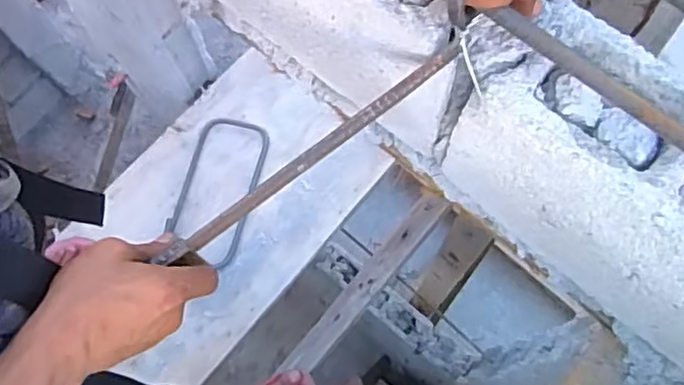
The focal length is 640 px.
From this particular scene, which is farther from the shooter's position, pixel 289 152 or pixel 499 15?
pixel 289 152

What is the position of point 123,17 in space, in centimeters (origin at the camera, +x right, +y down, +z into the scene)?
(-38.9, -31.2, 114.9)

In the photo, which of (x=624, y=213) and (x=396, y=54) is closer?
(x=624, y=213)

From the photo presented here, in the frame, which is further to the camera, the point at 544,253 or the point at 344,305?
the point at 344,305

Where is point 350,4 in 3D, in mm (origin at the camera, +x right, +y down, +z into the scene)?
(6, -136, 463)

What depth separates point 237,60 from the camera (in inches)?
52.82

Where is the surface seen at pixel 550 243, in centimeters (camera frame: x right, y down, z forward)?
(18.0, 4.4, 54.6)

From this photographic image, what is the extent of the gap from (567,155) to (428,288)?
1768mm

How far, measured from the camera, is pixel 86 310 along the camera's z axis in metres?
0.38

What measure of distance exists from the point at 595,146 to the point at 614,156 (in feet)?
0.05

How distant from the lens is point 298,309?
2.91 metres

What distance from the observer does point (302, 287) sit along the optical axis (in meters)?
2.90

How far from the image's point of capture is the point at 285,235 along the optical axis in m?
1.23

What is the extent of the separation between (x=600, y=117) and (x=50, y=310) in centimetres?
36.1

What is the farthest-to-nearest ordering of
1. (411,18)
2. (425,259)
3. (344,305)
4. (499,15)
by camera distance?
1. (425,259)
2. (344,305)
3. (411,18)
4. (499,15)

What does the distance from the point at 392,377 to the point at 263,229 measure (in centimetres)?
168.9

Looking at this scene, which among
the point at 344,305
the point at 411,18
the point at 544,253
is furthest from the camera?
the point at 344,305

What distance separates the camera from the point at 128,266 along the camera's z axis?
40.1 centimetres

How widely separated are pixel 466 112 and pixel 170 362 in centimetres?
88.4

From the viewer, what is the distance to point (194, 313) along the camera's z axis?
47.41 inches

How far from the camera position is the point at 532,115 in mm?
414

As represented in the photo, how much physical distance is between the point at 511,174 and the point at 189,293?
0.834ft

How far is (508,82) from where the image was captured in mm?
424
